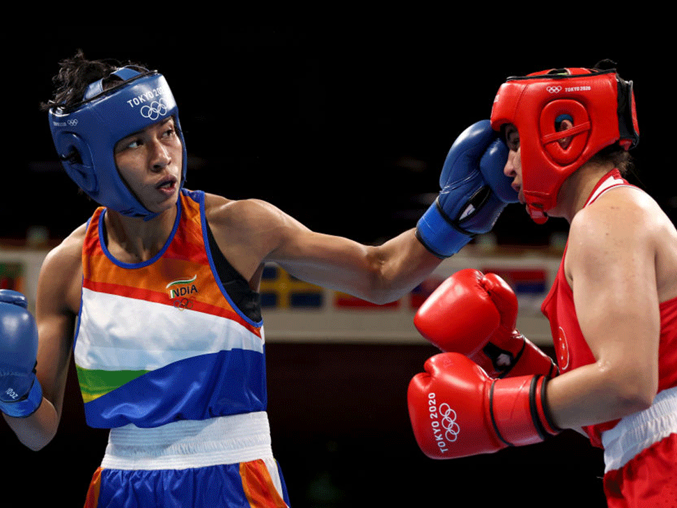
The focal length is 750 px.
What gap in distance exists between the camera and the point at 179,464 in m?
2.00

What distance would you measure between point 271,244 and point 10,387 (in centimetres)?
82

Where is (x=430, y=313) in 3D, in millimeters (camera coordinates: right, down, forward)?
(257, 166, 2107)

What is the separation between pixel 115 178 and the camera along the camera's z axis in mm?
2098

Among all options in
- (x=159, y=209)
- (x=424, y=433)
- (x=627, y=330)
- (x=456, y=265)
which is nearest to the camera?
(x=627, y=330)

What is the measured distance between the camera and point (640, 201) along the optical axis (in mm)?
1643

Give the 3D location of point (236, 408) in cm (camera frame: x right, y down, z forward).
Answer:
(-28, 42, 206)

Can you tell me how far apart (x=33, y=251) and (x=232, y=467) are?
3986 millimetres

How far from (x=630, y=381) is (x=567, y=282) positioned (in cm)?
30

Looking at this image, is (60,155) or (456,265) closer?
(60,155)

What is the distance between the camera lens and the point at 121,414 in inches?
80.9

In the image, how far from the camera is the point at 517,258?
17.9ft

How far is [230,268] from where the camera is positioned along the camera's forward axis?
217 cm

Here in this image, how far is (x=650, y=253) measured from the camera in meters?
1.56

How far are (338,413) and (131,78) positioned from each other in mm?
4683

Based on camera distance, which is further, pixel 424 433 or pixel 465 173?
pixel 465 173

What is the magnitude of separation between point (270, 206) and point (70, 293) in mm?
664

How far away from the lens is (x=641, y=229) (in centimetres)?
158

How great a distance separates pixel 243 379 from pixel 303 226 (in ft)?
1.71

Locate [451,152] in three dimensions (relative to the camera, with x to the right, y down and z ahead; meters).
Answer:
(0.36, -0.32, 2.40)

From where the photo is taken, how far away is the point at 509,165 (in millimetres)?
2029

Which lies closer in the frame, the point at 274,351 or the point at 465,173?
the point at 465,173

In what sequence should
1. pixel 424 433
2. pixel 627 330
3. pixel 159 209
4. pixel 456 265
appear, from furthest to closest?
pixel 456 265 > pixel 159 209 > pixel 424 433 > pixel 627 330
